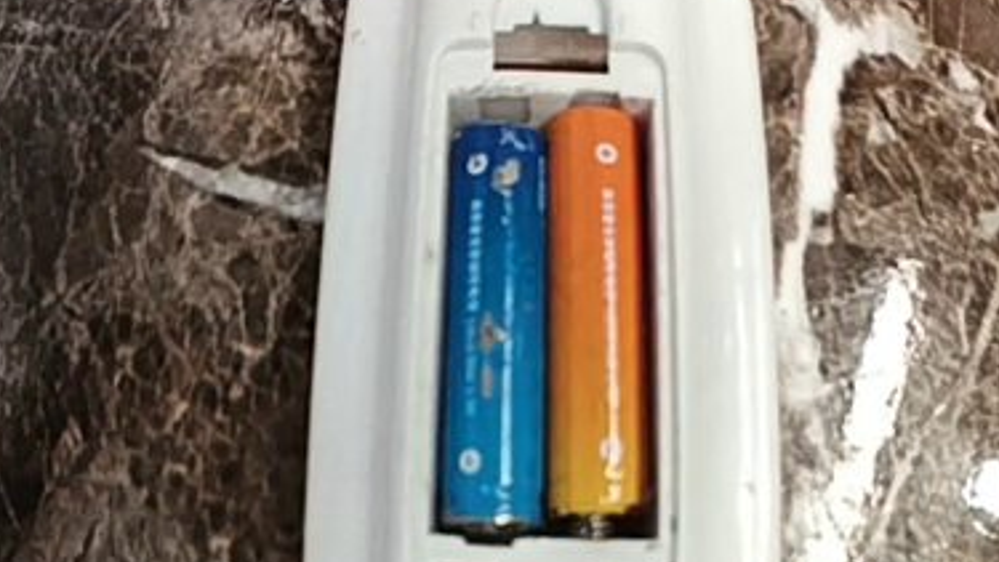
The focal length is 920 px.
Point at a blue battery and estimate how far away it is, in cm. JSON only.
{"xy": [496, 187], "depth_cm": 9.2}
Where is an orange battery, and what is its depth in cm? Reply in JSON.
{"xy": [598, 299], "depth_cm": 8.9}
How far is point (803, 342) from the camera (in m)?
0.109
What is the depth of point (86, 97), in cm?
11.4
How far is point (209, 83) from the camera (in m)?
0.114
